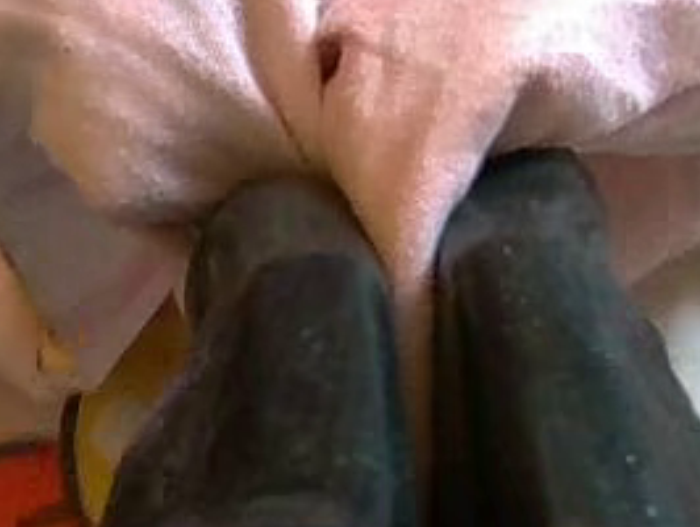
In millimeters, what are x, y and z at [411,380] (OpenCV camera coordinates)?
(4, 8, 68)

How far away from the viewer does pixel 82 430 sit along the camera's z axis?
210mm

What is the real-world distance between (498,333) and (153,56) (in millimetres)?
38

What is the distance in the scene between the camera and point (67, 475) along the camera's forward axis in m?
0.212

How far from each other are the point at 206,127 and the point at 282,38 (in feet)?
0.034

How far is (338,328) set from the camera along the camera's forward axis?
0.201 ft

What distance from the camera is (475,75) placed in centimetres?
7.5

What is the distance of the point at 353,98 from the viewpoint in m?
0.078

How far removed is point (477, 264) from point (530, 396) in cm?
1.1

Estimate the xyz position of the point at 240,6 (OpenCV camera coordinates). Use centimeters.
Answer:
(-0.9, -2.2, 9.0)

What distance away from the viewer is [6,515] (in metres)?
0.212

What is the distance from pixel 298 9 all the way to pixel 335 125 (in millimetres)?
15

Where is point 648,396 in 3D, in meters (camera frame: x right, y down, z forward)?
(0.017, 0.008, 0.060)

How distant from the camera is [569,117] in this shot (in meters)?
0.078

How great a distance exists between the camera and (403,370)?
6.9 centimetres

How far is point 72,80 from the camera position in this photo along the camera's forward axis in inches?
3.29

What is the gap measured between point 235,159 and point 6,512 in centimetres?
15.4
